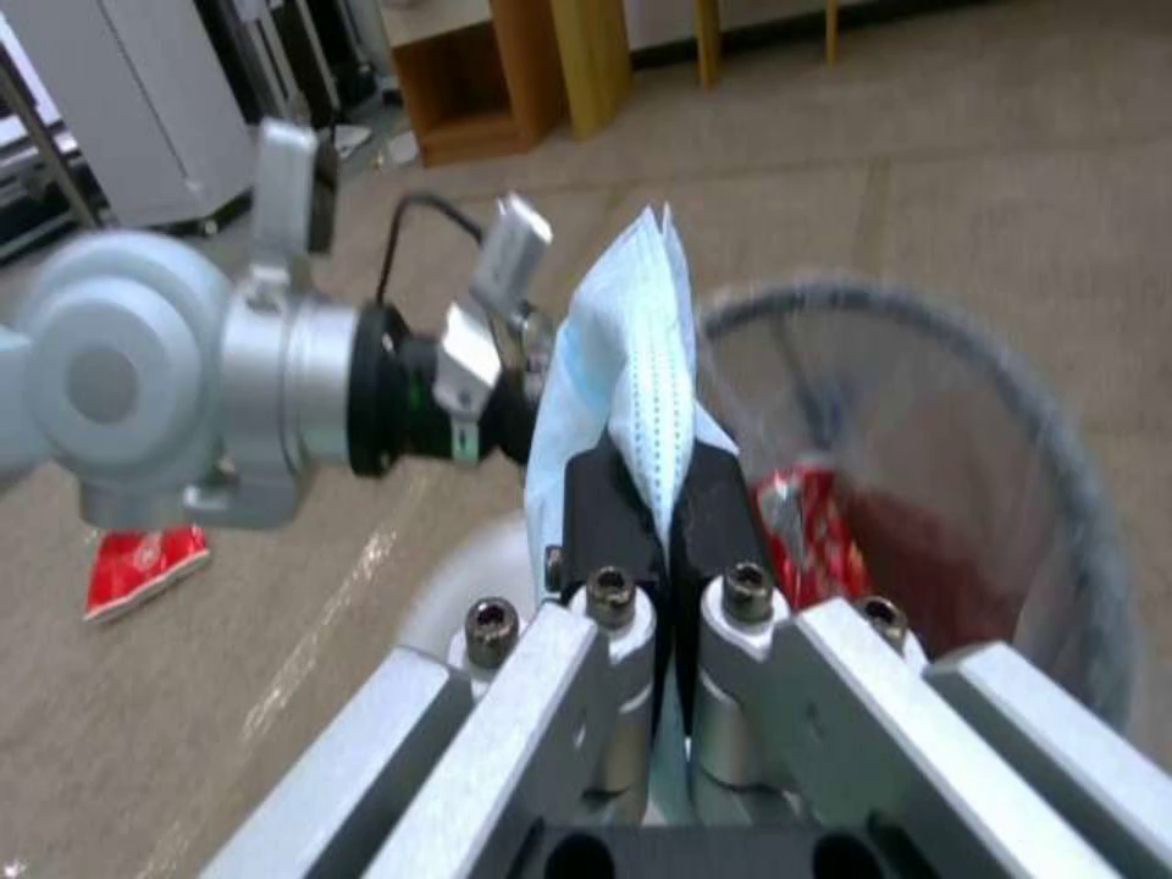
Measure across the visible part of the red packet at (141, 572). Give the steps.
Physical size ≈ 16.4 cm
Edges: (91, 577), (198, 568)
Apparent size = √((198 − 91)² + (577 − 568)²) = 107 px
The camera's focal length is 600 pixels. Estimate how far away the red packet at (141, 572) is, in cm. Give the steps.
Depth = focal length × physical size / apparent size = 600 × 16.4 / 107 = 92.0 cm
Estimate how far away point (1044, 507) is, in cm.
18.5
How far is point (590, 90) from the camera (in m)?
1.652
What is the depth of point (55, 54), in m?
1.966
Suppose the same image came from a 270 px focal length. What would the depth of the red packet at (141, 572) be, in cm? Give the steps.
Depth = focal length × physical size / apparent size = 270 × 16.4 / 107 = 41.4 cm
